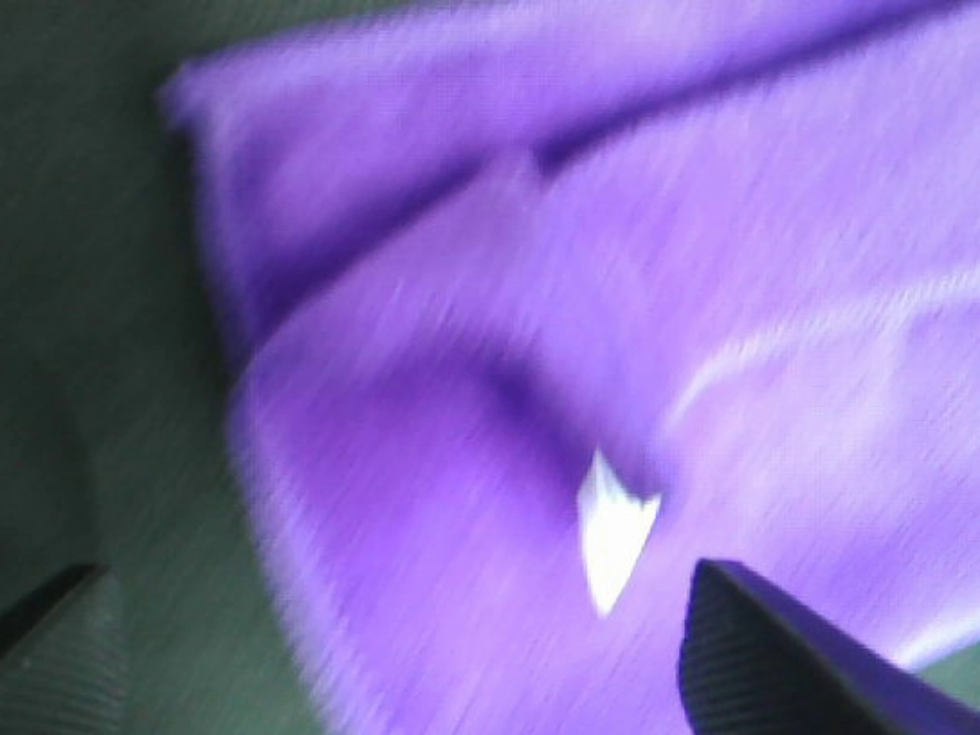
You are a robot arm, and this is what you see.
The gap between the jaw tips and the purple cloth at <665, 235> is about 0.082 m.
